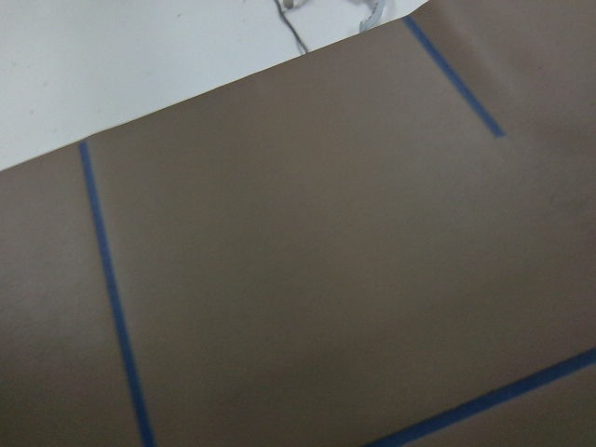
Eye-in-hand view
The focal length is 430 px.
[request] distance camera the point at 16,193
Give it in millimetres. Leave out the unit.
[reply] 465
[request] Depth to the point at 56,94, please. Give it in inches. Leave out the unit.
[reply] 26.7
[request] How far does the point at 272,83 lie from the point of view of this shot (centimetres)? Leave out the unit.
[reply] 48.2
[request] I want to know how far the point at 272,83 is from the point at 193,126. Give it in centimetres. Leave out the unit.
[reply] 10.0
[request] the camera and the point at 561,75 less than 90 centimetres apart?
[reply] yes
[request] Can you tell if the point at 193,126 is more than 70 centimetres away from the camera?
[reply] no
